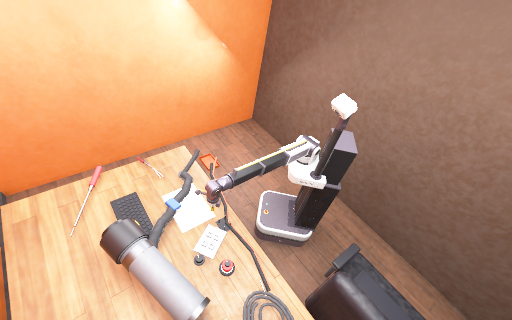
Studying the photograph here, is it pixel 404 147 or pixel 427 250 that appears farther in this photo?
pixel 427 250

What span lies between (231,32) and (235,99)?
36.41 inches

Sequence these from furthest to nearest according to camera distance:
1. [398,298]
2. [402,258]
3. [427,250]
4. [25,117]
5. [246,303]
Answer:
[402,258], [427,250], [25,117], [398,298], [246,303]

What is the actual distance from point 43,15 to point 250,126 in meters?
2.562

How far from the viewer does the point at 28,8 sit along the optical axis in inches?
66.28

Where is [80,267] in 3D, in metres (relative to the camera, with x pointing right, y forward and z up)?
(-1.032, 1.425, -0.632)

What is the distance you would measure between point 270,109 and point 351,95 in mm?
1322

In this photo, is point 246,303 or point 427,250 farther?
point 427,250

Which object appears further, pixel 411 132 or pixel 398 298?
pixel 411 132

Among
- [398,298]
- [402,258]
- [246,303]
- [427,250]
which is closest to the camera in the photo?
[246,303]

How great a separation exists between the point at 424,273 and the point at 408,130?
4.923 feet

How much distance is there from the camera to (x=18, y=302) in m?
1.268

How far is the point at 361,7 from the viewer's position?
2063mm

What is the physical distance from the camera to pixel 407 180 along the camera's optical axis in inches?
89.16

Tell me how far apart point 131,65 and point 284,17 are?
1724 mm

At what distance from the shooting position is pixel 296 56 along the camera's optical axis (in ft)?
9.180

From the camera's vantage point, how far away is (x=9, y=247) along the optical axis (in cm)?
144.1

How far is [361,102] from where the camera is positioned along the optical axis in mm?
2360

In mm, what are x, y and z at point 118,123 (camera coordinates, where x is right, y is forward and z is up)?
(-1491, 2628, 396)

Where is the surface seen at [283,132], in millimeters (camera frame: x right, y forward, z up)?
(392, 3455, 392)

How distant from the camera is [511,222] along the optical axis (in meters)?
1.760

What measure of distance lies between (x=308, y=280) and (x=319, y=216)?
2.071 feet

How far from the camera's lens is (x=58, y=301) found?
1296mm
